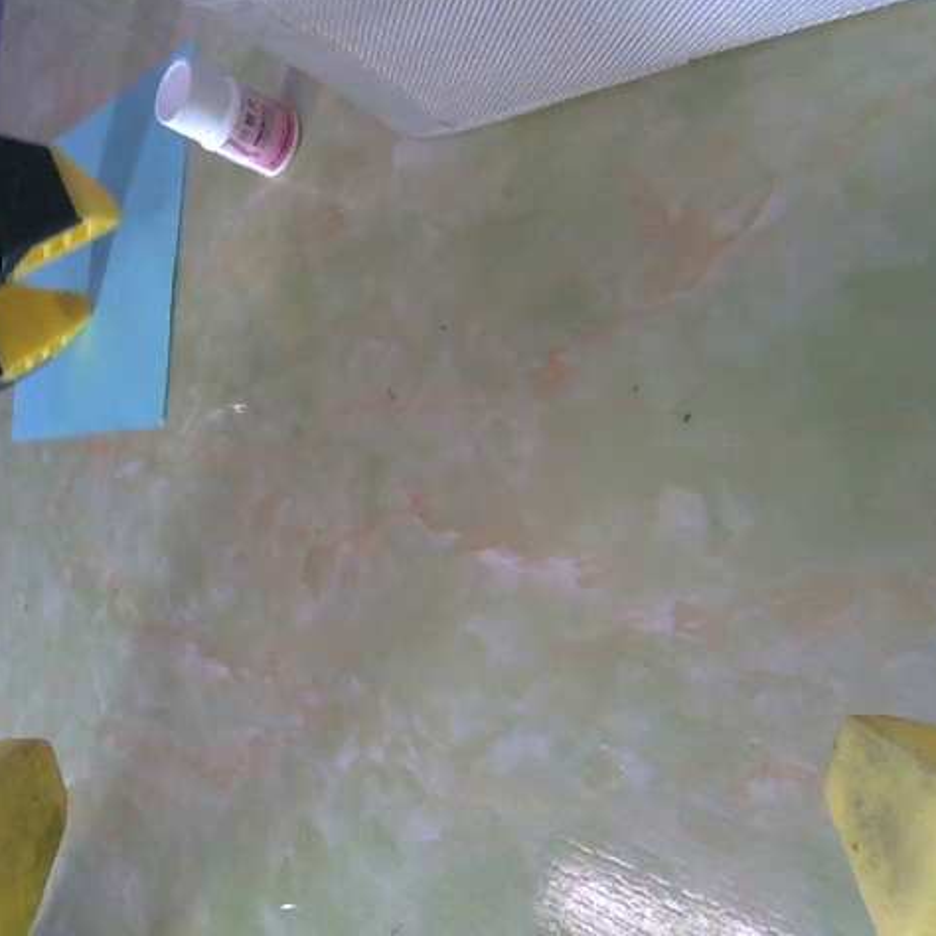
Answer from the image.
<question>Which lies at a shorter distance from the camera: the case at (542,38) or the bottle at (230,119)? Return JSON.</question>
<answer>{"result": "case"}</answer>
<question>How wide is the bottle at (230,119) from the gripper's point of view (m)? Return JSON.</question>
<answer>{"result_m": 0.028}</answer>
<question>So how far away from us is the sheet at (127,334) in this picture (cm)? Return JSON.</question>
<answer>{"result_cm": 40.6}</answer>
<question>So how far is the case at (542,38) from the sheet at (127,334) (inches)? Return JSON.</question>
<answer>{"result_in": 11.3}</answer>
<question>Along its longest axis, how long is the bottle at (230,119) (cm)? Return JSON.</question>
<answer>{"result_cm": 5.6}</answer>
